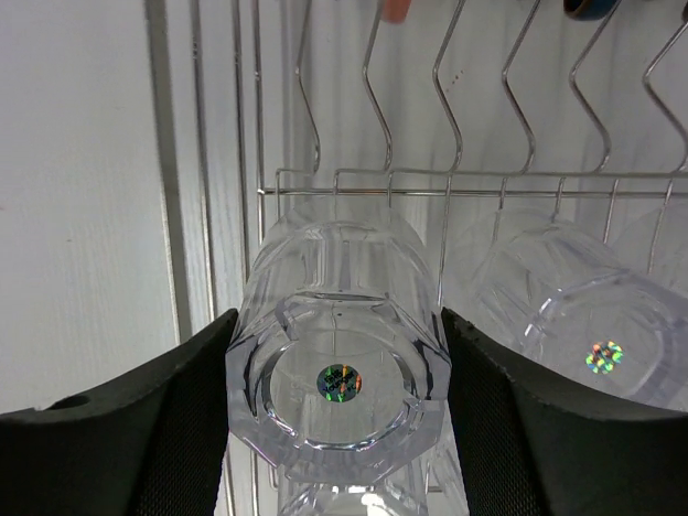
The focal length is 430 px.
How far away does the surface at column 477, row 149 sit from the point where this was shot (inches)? 9.8
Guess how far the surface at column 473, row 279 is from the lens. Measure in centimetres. 26.4
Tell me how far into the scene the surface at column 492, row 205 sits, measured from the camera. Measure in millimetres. 257
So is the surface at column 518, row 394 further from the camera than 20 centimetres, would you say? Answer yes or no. no
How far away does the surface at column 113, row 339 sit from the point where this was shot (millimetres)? 279
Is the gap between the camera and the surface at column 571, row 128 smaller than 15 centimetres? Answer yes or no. no
